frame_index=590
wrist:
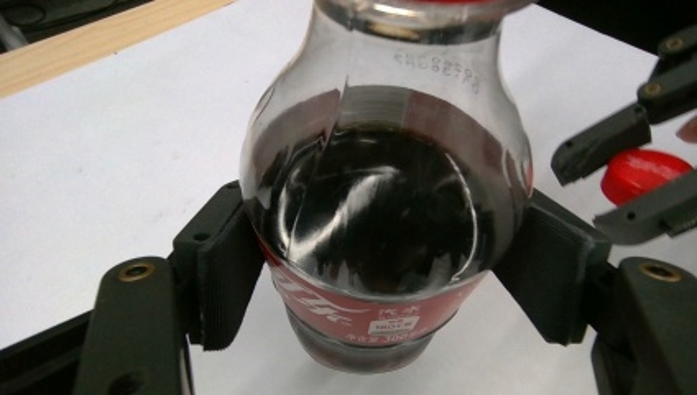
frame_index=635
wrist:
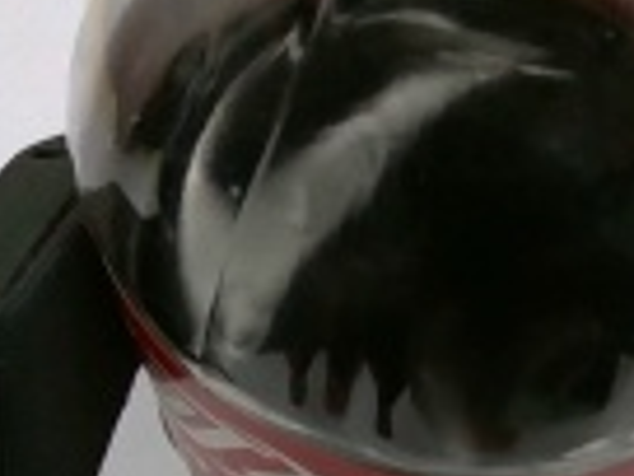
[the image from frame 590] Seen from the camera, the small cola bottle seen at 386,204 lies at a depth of 67 millimetres.
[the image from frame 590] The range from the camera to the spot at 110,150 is 258 millimetres.
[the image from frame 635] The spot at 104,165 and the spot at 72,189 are 13 millimetres apart.
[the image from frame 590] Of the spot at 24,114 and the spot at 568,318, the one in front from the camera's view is the spot at 568,318.
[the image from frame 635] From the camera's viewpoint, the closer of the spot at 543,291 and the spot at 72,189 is the spot at 543,291.
